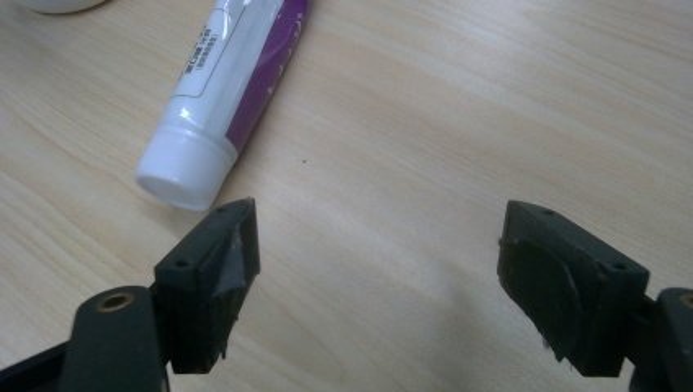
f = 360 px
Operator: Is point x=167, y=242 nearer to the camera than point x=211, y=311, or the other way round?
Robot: point x=211, y=311
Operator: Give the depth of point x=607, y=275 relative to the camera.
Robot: 6.2 cm
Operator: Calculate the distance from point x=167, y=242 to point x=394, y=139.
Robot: 10.0 cm
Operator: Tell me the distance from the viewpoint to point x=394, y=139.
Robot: 15.1 cm
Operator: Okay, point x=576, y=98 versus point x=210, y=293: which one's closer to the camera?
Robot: point x=210, y=293
